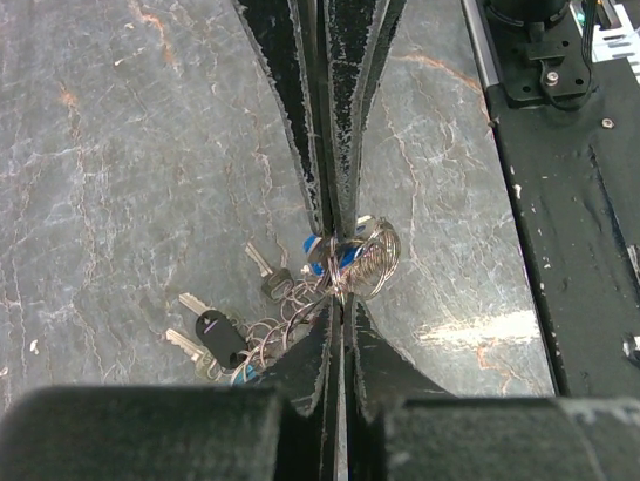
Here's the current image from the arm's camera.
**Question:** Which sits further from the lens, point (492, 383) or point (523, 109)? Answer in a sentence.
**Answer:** It's point (523, 109).

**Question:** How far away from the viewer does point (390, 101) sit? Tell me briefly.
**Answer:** Depth: 37 centimeters.

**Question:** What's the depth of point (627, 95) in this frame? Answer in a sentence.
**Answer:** It's about 33 centimeters away.

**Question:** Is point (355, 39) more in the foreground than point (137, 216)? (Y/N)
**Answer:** Y

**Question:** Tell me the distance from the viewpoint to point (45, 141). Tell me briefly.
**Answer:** Depth: 42 centimeters.

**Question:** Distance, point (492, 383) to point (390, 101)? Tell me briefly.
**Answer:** Roughly 23 centimeters.

